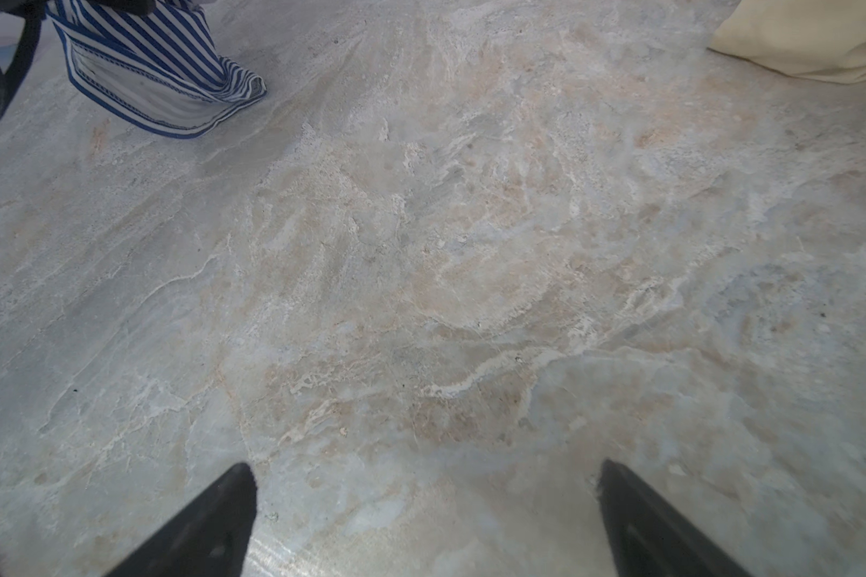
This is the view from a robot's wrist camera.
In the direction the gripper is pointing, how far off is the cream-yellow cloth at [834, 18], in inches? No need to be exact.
It's 9in.
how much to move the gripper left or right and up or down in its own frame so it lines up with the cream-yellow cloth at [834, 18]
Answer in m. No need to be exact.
It's 0.27m to the right and 0.12m up.
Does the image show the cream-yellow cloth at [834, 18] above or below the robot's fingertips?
In the image, the cream-yellow cloth at [834, 18] is above the robot's fingertips.
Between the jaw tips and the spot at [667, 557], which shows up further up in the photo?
In the photo, the jaw tips appear further up.
